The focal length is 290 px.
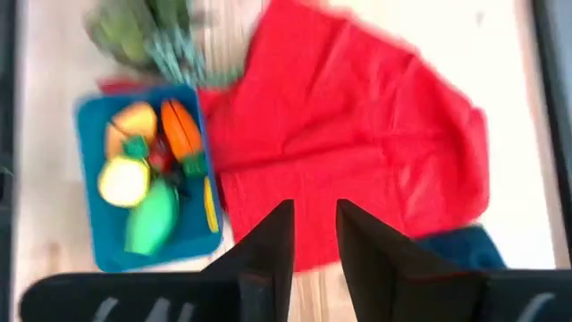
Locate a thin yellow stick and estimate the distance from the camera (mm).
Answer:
(209, 204), 327 mm

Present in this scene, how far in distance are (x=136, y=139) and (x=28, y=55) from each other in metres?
0.200

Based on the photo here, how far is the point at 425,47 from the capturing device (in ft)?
1.405

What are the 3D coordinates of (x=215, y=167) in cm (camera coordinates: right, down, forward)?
(-9.6, 0.8, 36.8)

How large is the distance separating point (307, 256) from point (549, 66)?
45.9 centimetres

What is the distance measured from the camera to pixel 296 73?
1.306 feet

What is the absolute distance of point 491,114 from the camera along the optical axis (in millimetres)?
427

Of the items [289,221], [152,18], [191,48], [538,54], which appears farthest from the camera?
[538,54]

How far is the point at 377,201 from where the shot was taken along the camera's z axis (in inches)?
15.28

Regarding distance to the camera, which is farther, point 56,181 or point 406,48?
point 406,48

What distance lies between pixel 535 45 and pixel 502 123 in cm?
14.4

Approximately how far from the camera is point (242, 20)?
0.402m

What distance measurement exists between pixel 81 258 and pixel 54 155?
130 mm

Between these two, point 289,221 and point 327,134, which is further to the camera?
point 327,134

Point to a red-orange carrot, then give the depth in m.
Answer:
(181, 127), 0.335 m

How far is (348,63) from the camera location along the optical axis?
1.337ft

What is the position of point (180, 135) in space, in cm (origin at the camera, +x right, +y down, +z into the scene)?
(-12.8, -3.0, 33.4)

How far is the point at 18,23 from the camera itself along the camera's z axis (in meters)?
0.367

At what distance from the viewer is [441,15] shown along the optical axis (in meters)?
0.437
